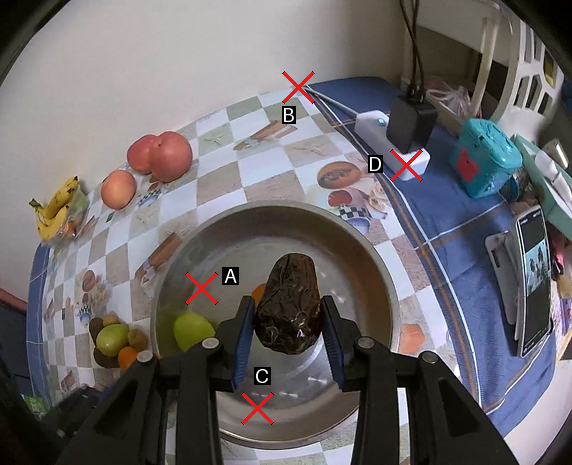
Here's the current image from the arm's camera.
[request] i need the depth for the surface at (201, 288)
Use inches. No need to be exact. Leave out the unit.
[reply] 9
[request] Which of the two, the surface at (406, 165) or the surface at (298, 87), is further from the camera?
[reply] surface at (298, 87)
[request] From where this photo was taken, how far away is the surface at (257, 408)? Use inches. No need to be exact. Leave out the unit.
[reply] 7
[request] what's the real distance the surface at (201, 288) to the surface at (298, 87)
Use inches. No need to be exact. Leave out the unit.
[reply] 15
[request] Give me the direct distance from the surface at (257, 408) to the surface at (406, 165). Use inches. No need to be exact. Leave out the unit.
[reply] 12
